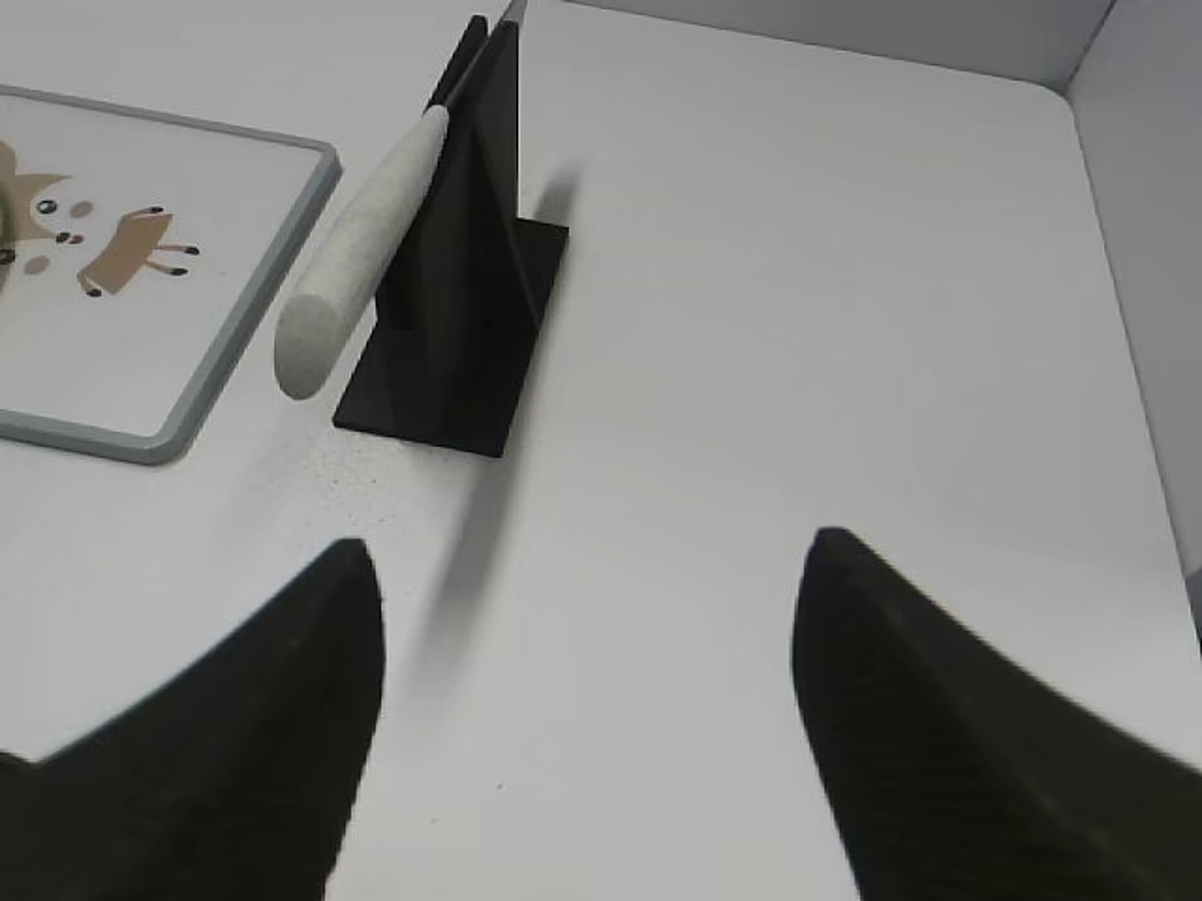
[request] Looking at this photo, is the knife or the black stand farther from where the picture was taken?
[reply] black stand
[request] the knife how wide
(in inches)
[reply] 0.7
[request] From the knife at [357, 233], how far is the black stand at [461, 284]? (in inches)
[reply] 4.5
